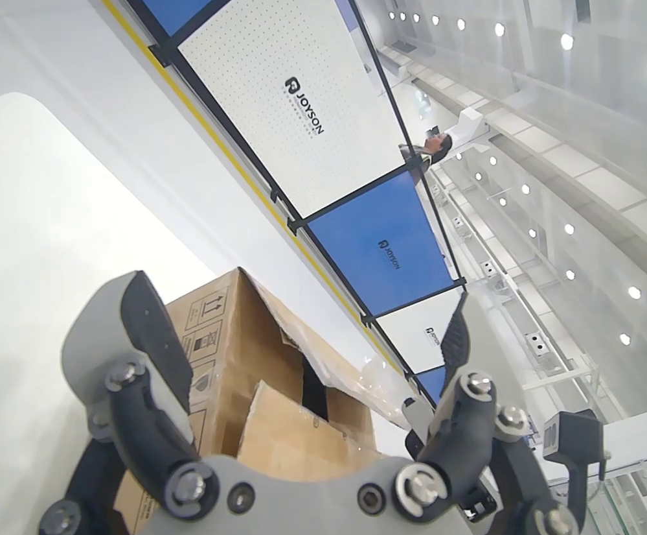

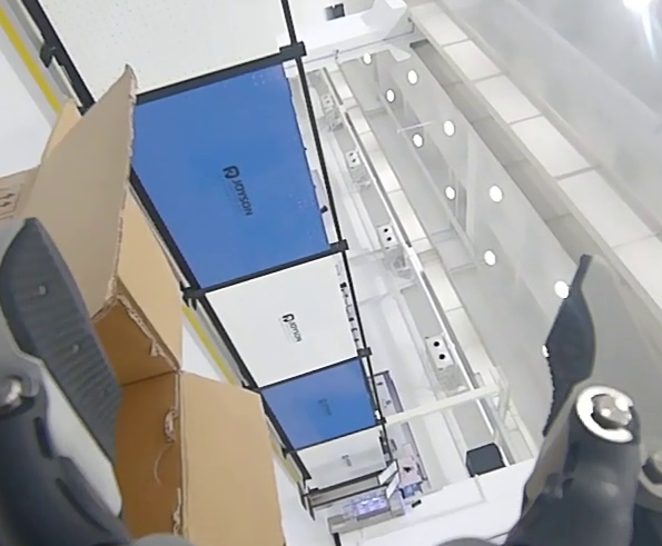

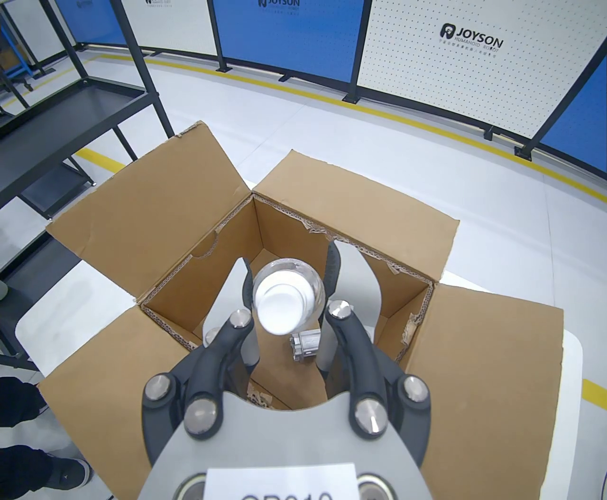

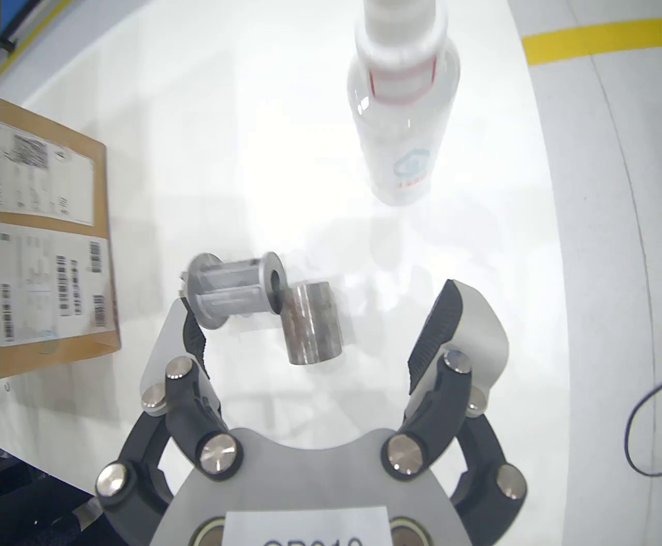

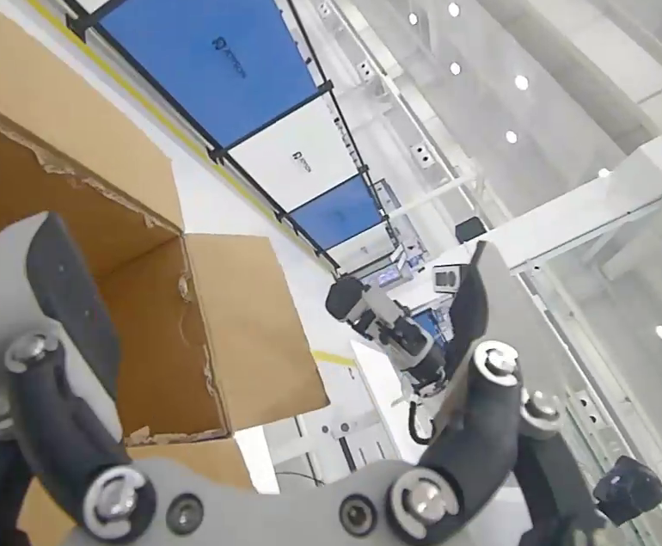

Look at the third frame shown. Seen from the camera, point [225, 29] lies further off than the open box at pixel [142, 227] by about 6.0 ft.
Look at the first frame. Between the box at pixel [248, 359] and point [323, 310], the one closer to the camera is the box at pixel [248, 359].
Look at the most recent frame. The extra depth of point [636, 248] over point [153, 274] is 17.3 ft.
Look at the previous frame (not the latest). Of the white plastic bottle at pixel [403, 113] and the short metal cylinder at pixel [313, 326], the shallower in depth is the white plastic bottle.
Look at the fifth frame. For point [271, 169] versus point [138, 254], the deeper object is point [271, 169].
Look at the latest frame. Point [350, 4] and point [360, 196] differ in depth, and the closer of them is point [360, 196].
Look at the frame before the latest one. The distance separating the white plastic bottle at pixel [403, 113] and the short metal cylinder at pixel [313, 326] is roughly 0.4 ft.
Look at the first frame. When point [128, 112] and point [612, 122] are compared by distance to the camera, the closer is point [128, 112].
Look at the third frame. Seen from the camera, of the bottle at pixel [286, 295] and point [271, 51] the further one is point [271, 51].
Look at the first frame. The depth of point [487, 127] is 20.8 ft.
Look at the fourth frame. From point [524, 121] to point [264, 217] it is 0.7 ft.
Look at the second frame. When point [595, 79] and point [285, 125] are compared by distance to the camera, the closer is point [285, 125].
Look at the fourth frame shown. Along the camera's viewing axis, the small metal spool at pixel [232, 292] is 0.6 ft out.
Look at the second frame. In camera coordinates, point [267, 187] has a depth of 10.5 ft.
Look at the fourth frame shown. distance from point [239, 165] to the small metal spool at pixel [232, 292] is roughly 0.4 ft
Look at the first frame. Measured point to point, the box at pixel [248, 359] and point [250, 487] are 0.6 ft apart.
